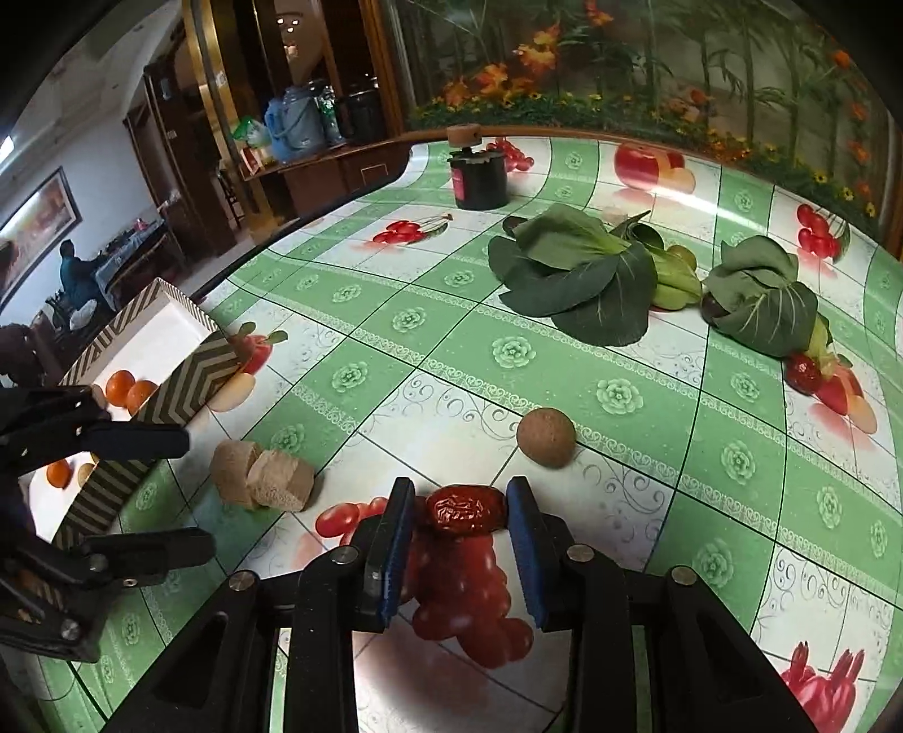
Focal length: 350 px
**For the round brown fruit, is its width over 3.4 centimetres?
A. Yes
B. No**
B. No

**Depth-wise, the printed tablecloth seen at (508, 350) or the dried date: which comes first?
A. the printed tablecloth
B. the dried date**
B. the dried date

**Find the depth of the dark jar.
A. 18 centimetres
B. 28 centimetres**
B. 28 centimetres

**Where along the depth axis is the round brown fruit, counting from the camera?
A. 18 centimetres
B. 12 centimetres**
B. 12 centimetres

